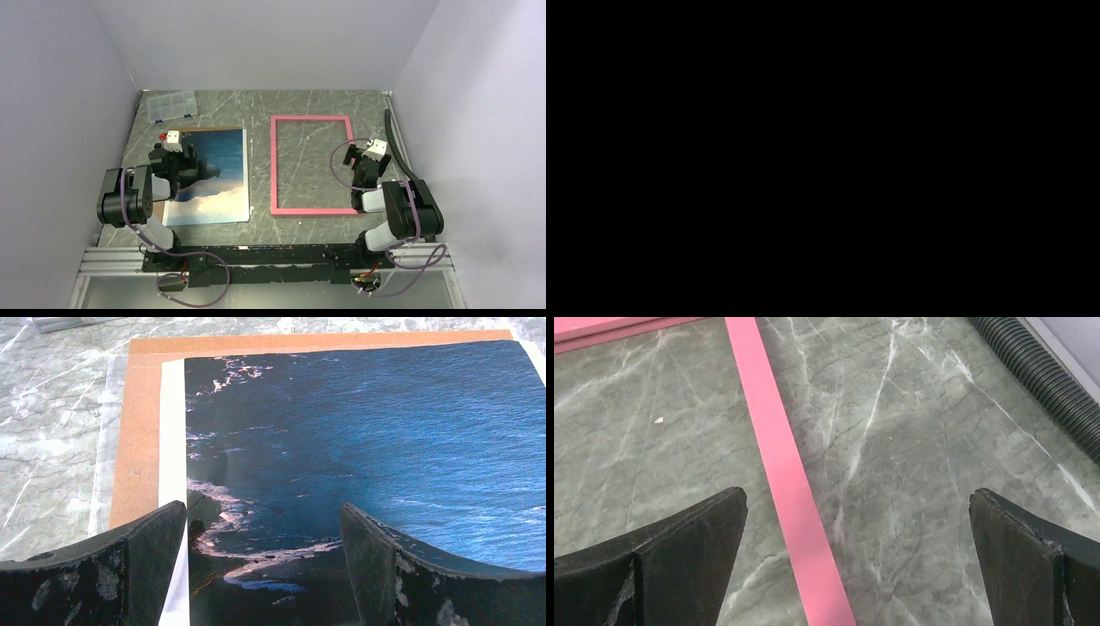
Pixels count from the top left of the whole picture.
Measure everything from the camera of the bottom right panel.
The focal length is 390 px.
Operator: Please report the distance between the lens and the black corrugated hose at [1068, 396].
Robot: 220 mm
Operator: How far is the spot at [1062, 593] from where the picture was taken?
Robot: 74 mm
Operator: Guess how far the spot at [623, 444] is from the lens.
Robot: 257 mm
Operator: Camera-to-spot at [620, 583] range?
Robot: 82 mm
